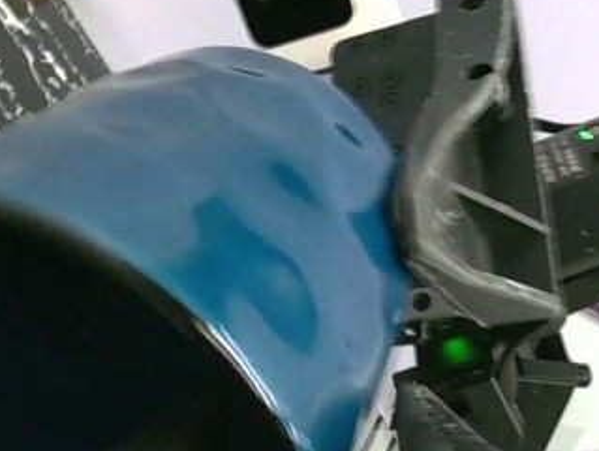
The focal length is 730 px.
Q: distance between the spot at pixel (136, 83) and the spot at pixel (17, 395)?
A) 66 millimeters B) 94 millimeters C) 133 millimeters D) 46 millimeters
A
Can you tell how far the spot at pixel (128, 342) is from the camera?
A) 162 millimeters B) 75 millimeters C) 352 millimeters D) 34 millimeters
A
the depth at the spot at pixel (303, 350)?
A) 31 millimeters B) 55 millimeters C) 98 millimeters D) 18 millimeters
C
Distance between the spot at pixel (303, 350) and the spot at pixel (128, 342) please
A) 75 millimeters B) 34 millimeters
A
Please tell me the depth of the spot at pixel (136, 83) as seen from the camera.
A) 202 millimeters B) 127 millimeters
B
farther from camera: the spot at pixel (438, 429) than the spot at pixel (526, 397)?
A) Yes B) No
B
